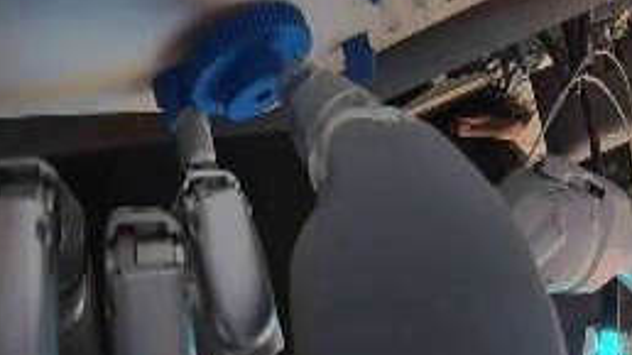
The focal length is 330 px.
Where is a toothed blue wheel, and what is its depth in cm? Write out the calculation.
Pixel: (233, 67)
Opposite edges: (199, 108), (298, 10)
Size in pixels = √((298 - 199)² + (108 - 10)²) = 139 px
Real size ≈ 5.7 cm
Depth = focal length × real size / size in pixels = 330 × 5.7 / 139 = 13.5 cm
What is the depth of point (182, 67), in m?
0.147
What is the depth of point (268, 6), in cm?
13.1
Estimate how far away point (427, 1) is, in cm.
18.3
